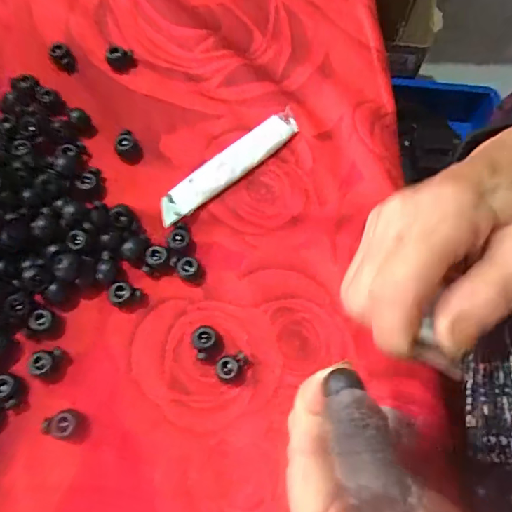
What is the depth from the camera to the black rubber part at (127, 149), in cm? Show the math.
Opposite edges: (128, 130), (128, 164)
Physical size across the line of sight ≈ 2.2 cm
Size in pixels = 164 − 130 = 34 px
Focal length ≈ 430 px
Depth = focal length × physical size / size in pixels = 430 × 2.2 / 34 = 27.8 cm
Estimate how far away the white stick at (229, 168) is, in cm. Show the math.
Opposite edges: (161, 214), (295, 120)
Physical size across the line of sight ≈ 10.7 cm
Size in pixels = √((295 − 161)² + (214 − 120)²) = 164 px
Depth = focal length × physical size / size in pixels = 430 × 10.7 / 164 = 28.1 cm
